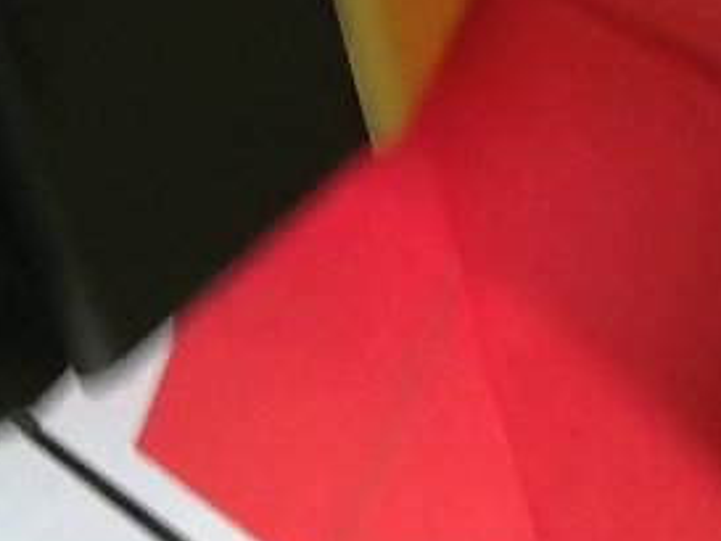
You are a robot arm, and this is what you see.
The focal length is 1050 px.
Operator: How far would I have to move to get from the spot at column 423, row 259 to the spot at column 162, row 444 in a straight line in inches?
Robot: 2.3 inches
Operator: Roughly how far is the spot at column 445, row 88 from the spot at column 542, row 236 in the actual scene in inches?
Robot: 0.9 inches
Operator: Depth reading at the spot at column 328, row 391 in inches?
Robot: 6.0 inches
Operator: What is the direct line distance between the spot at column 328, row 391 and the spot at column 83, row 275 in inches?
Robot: 2.6 inches
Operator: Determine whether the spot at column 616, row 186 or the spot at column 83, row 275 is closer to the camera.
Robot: The spot at column 83, row 275
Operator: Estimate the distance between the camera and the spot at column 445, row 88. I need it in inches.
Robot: 5.4 inches
